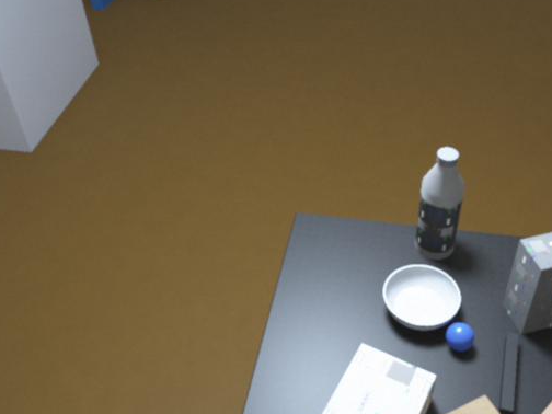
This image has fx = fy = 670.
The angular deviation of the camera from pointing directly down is 46 deg.
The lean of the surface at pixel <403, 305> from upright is 90 deg.
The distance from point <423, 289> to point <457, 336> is 5 in.
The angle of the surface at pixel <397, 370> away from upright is 90 deg.
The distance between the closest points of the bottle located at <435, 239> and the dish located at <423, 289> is 2 in.
